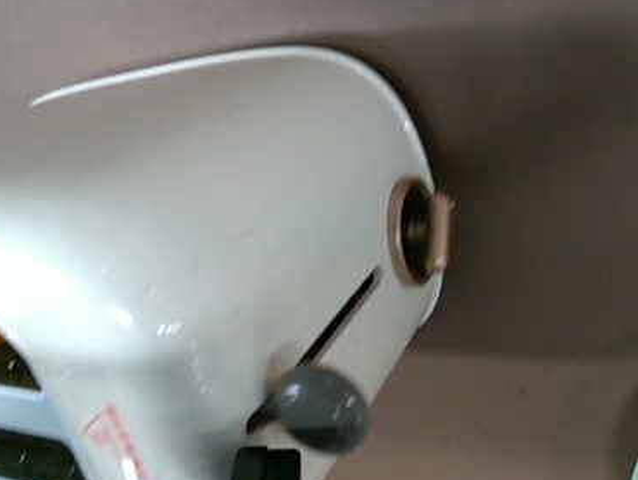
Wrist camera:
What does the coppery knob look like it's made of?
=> Metal, or plastic with a metallic finish.
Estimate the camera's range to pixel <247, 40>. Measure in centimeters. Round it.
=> 28 centimetres
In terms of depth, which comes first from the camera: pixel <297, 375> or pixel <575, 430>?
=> pixel <297, 375>
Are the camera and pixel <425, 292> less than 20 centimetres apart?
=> no
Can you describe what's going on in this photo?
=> A glossy, pale appliance with rounded corners, possibly a toaster, fills much of the view against a brownish surface. Its end has a coppery round knob and a dark slot with a grey rounded lever. Some faded red markings show near the bottom left, and a black piece pokes in at the bottom edge.
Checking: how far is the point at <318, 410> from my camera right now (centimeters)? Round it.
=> 15 centimetres
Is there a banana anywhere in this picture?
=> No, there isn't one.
